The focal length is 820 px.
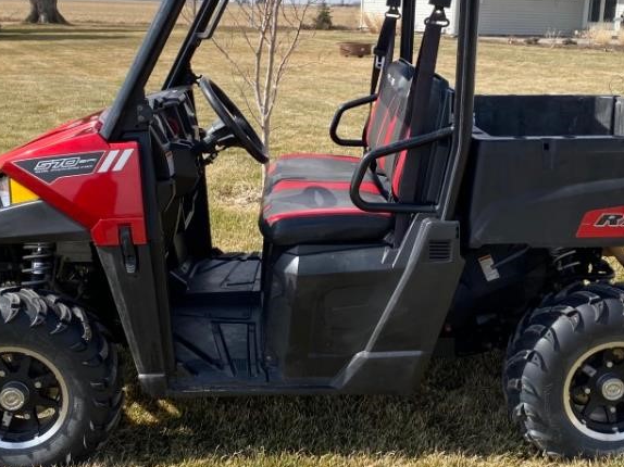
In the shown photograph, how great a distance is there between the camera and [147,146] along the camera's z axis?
2.57m

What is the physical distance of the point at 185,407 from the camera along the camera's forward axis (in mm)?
3190

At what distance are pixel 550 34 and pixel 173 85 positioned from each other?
27048 millimetres

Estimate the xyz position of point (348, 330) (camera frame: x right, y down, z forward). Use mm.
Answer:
(121, 321, 2719)

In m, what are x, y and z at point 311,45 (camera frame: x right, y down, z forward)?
(-0.01, -5.18, 22.39)

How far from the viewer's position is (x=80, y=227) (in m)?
2.59

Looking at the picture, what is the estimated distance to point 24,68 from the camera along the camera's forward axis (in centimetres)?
1653

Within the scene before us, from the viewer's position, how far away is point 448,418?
3122mm

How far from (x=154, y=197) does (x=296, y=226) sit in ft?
1.55

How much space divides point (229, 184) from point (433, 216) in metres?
4.28

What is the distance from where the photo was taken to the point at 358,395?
317 cm

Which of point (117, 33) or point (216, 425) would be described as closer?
point (216, 425)

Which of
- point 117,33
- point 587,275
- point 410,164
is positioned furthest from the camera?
point 117,33

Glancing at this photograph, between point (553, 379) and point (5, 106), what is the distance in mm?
9848

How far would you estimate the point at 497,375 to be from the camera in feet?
11.3

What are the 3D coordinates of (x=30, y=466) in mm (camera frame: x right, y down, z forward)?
(-924, 767, 2759)

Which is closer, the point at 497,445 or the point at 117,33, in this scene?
the point at 497,445

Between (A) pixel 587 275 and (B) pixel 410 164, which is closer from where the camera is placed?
(B) pixel 410 164

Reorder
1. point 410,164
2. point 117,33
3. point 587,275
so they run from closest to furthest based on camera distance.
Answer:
point 410,164
point 587,275
point 117,33

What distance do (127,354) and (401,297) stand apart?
1.47m

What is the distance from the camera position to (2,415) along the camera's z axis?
282 centimetres

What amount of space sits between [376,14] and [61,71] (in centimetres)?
1491

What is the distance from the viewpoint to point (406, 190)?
267cm
